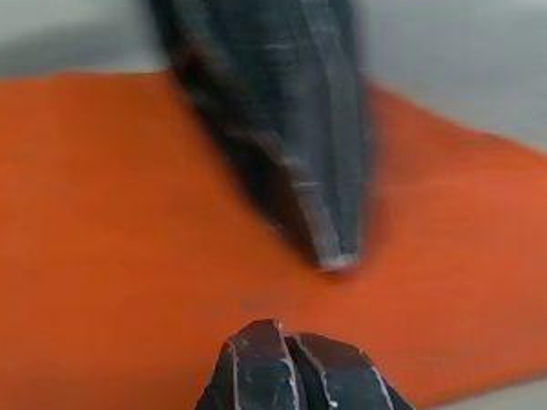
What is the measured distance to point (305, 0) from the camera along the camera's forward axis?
0.359ft

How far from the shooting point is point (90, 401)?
0.303 ft

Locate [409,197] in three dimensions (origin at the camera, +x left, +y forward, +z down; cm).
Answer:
(-2.3, 12.3, -0.1)

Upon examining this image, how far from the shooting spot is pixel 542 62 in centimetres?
14.9

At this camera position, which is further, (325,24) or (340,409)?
(325,24)

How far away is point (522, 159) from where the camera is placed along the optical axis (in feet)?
0.43

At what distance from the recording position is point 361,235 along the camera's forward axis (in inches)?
4.38

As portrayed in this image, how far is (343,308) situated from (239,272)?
1.7cm

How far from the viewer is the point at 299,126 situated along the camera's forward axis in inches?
4.17

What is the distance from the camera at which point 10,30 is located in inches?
5.21

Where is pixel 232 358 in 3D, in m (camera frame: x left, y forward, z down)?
(0.005, 0.081, 0.018)

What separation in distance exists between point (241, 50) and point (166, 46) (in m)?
0.02

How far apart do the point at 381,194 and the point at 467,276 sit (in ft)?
0.07

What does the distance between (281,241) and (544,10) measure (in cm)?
8.9

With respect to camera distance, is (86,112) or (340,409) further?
(86,112)

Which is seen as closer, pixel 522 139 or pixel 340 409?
pixel 340 409

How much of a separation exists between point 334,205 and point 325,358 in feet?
0.10

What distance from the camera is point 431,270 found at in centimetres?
11.4

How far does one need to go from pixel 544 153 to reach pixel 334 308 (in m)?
0.05

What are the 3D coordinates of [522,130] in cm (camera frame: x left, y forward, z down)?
(-4.6, 13.5, -1.4)

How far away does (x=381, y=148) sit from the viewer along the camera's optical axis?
5.07 inches
